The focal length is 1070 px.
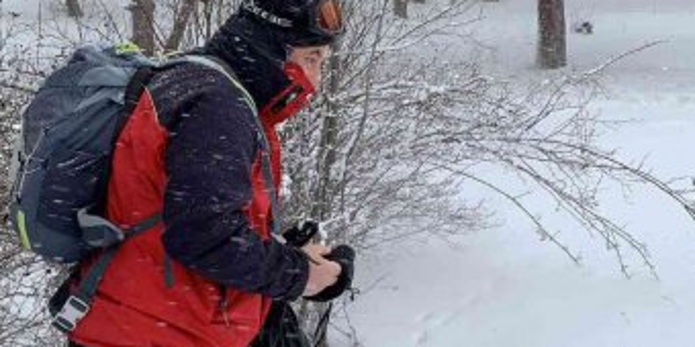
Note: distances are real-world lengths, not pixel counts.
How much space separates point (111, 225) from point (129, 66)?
1.17 feet

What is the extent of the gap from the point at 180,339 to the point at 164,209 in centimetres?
31

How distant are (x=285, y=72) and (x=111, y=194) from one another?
473 millimetres

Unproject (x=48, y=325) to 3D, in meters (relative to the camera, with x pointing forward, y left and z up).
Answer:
(4.69, 1.34, -0.68)

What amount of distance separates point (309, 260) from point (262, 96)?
37cm

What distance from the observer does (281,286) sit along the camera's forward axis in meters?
2.19

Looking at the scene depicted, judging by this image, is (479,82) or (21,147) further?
(479,82)

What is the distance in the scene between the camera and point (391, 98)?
5.35m

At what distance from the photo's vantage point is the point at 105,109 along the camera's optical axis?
7.08 ft

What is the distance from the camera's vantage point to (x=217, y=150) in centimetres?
207

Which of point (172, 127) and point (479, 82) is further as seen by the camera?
point (479, 82)

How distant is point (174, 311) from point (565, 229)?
16.3 ft

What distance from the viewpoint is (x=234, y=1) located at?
4984 mm

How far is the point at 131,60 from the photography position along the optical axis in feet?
7.52

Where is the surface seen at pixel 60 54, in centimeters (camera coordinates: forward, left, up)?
(517, 141, 59)

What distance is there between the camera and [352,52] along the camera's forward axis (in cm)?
498

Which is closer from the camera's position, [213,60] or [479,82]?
[213,60]

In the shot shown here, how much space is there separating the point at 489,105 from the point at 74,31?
2.58 metres

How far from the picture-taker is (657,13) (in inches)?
1086

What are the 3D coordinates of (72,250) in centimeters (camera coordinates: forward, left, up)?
(219, 57, -16)

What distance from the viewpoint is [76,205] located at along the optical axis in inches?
84.5
